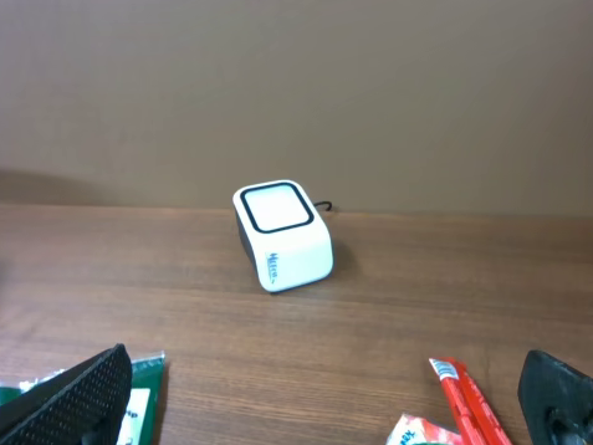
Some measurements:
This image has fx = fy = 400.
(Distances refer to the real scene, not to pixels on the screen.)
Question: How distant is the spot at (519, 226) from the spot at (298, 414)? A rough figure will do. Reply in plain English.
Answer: Straight-line distance, the spot at (298, 414) to the spot at (519, 226): 0.42 m.

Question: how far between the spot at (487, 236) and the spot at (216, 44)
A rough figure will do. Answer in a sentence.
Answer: The spot at (216, 44) lies at a distance from the spot at (487, 236) of about 0.46 m.

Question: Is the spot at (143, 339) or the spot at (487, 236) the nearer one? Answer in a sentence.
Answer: Of the spot at (143, 339) and the spot at (487, 236), the shallower in depth is the spot at (143, 339).

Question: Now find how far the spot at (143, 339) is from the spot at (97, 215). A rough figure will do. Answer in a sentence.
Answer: From the spot at (97, 215) to the spot at (143, 339) it is 0.38 m.

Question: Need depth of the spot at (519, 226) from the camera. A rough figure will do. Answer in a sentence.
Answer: The spot at (519, 226) lies at roughly 0.54 m from the camera.

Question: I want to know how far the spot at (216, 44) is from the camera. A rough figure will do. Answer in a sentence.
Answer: The spot at (216, 44) lies at roughly 0.57 m from the camera.

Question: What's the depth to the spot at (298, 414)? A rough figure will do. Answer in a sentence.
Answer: The spot at (298, 414) has a depth from the camera of 0.30 m.

